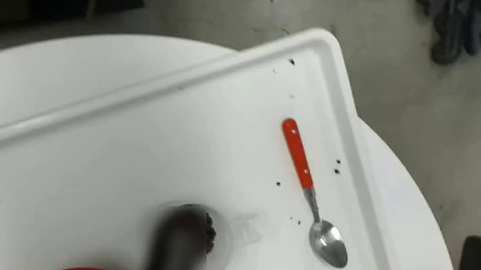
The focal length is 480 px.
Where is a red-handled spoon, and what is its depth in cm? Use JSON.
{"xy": [326, 239], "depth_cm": 59.4}
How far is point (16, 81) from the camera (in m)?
0.476
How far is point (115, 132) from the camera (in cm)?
50.2
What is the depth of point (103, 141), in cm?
50.0
